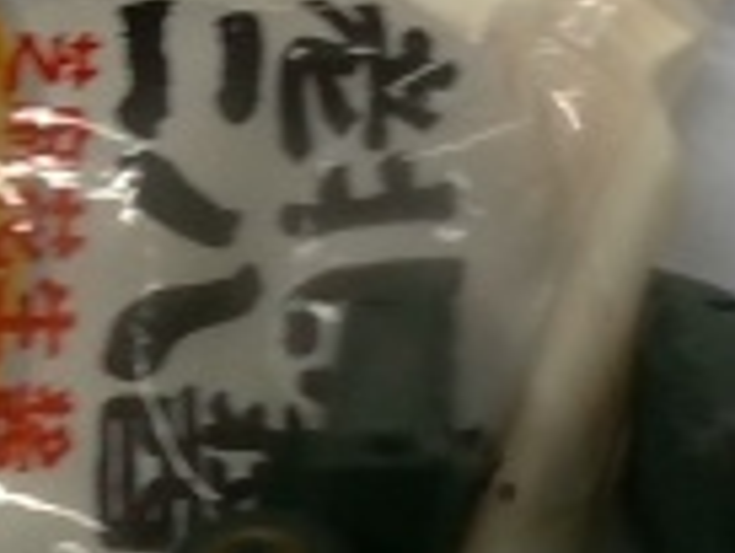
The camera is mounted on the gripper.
Given point (394, 185) and point (646, 255), the farther one from the lens is point (394, 185).
Point (34, 56) sits 12 cm from the camera.
The distance from the camera to point (29, 179) is 11 cm.
